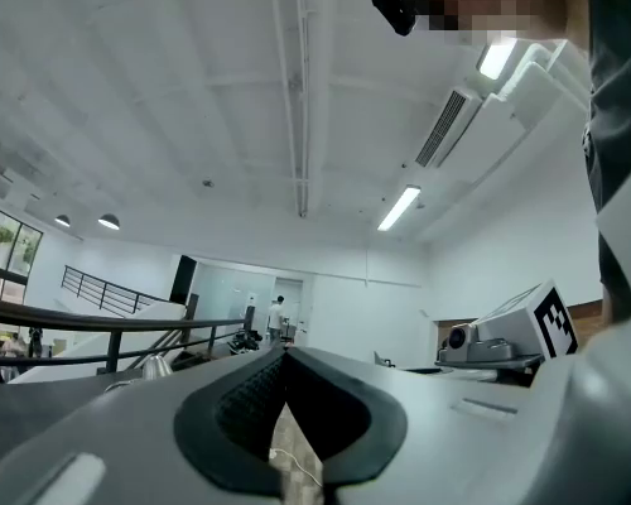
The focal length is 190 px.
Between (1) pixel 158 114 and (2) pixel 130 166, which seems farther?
(2) pixel 130 166

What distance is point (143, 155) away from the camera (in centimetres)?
252.5

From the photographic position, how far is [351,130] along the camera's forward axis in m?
2.208

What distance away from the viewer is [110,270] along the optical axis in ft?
11.413

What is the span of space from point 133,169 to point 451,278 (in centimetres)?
688.9

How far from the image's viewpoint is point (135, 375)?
616 millimetres

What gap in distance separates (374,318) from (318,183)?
2.747 metres

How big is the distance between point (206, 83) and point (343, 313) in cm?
426.8

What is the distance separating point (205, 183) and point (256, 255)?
1886 millimetres

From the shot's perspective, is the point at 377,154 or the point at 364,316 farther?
the point at 364,316

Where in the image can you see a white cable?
[309,474]

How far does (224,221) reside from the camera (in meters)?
4.038

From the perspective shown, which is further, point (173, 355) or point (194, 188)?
point (194, 188)

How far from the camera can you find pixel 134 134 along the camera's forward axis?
6.672 ft

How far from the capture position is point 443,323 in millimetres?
3409

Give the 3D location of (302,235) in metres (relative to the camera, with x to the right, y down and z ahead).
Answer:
(-0.279, -0.368, 4.066)

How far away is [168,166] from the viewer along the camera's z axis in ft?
9.448

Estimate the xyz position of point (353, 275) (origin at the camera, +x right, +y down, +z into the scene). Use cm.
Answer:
(78.5, 47.0, 386.6)
